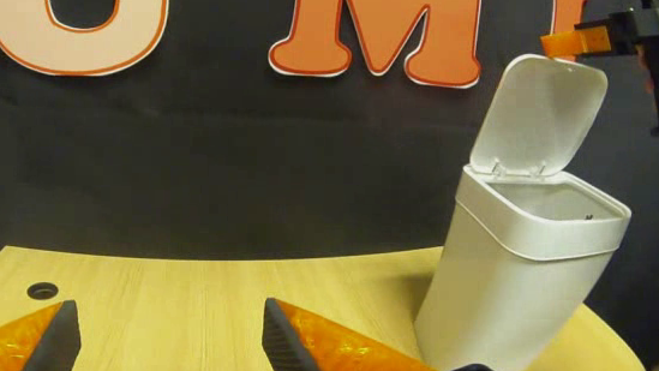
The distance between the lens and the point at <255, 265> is seventy-one centimetres.
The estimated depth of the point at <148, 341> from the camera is forty-seven centimetres.
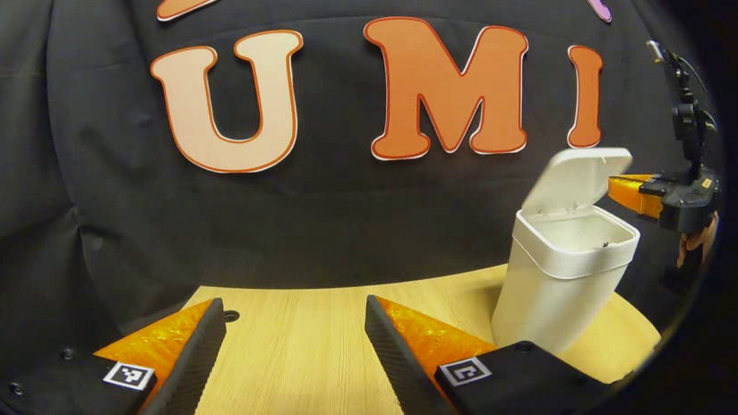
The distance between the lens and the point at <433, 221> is fifty-seven centimetres.
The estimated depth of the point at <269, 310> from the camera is fifty-two centimetres.
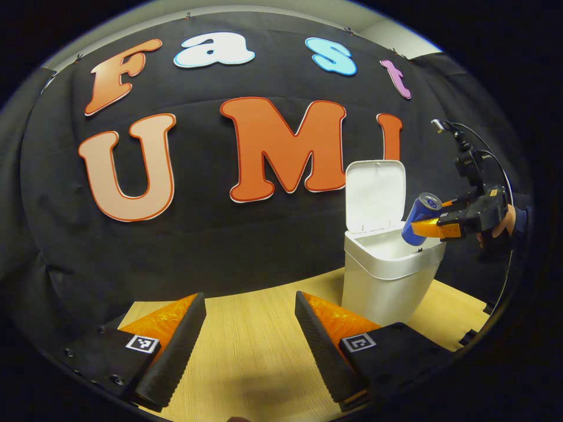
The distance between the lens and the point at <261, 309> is fifty-five centimetres.
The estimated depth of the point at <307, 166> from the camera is fifty-one centimetres.
